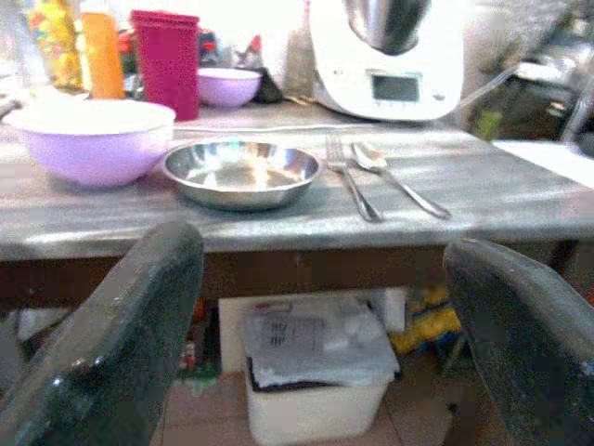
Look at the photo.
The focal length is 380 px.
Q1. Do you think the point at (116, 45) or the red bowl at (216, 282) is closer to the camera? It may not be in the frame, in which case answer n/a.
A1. n/a

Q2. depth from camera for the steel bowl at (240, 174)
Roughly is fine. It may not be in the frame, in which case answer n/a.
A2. Close to 41 cm.

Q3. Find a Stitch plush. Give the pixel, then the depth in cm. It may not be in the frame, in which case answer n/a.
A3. n/a

